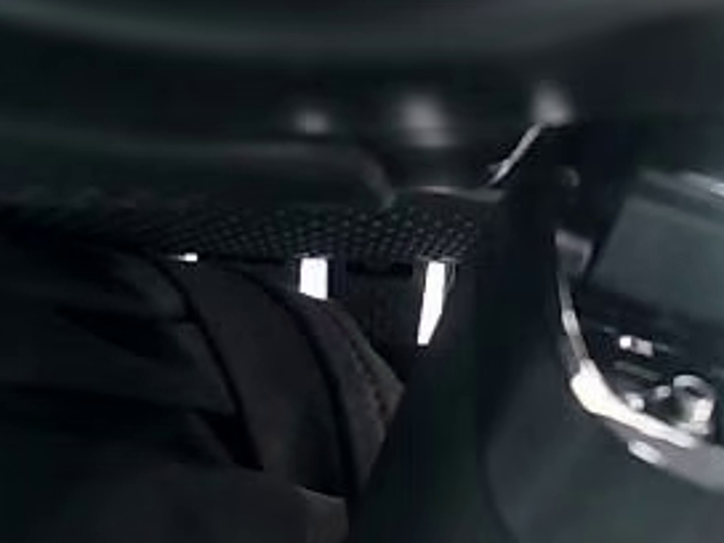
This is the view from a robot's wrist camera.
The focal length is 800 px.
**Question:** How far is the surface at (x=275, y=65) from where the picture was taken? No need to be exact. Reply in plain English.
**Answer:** From the lens, the surface at (x=275, y=65) is about 2 in away.

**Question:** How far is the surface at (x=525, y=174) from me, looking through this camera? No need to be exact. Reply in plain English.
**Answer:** The distance between the lens and the surface at (x=525, y=174) is 3 in.

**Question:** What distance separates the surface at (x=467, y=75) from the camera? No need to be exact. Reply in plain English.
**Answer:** Along the camera's viewing axis, the surface at (x=467, y=75) is 2 in out.

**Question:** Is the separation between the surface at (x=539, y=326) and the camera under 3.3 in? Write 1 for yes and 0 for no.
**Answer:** 1

